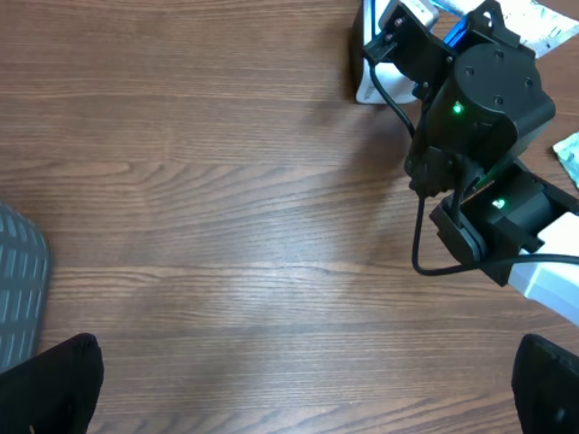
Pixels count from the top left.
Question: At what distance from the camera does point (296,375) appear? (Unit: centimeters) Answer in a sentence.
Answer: Seen from the camera, point (296,375) lies at a depth of 44.7 centimeters.

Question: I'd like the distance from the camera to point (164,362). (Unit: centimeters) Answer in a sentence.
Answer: From the lens, point (164,362) is about 43.3 centimeters away.

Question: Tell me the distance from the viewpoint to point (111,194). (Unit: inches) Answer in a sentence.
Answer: Point (111,194) has a depth from the camera of 18.2 inches.

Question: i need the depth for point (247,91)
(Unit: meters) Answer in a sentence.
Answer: Point (247,91) appears at a camera distance of 0.509 meters.

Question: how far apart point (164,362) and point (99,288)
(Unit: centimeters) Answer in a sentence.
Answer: distance from point (164,362) to point (99,288) is roughly 10.9 centimeters

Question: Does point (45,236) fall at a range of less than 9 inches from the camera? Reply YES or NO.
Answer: NO

